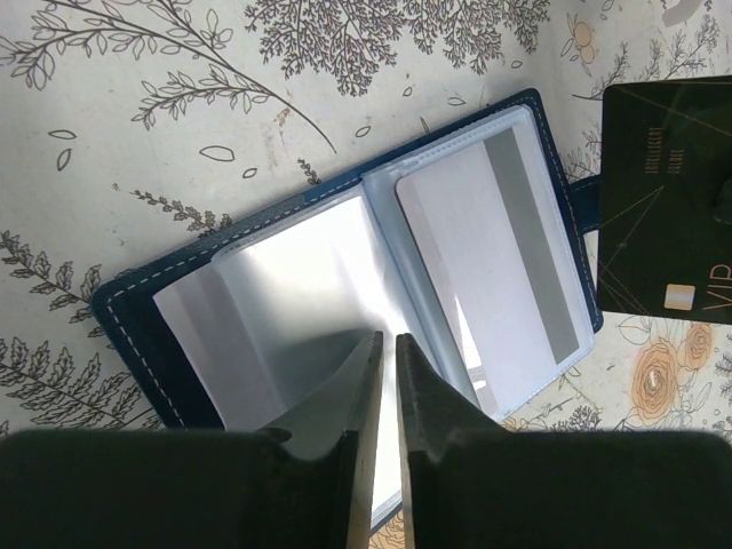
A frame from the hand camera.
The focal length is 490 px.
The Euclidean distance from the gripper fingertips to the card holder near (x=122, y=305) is 2.8 inches.
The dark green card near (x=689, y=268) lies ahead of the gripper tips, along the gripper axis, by 1.0 inches.
